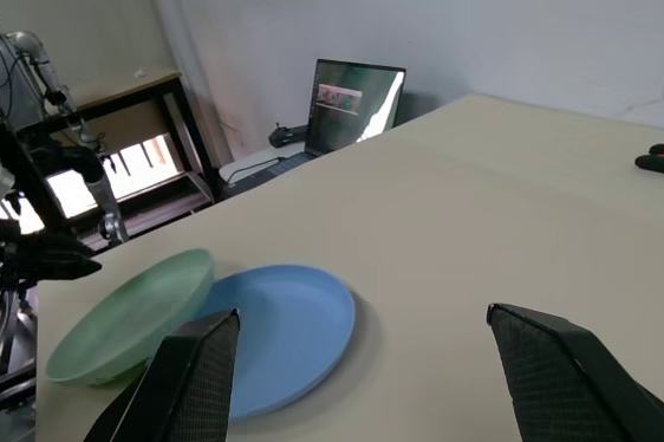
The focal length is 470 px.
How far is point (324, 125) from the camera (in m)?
1.064
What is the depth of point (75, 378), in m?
0.368
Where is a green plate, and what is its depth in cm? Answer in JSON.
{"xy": [122, 333], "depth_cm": 46.4}
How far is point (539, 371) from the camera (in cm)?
8.3
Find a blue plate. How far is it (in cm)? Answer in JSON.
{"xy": [294, 307], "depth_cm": 41.2}
